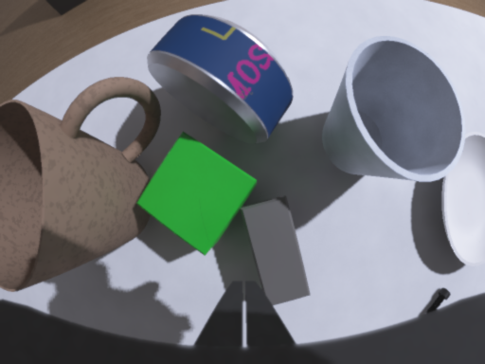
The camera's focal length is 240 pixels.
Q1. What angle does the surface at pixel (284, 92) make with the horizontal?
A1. about 66°

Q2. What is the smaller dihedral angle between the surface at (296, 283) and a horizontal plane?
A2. about 0°

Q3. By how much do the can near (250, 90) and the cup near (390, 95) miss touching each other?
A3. about 2.3 cm

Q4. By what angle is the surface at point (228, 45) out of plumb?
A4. about 75°

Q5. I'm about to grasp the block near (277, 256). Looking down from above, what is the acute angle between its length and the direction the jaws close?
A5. about 76°

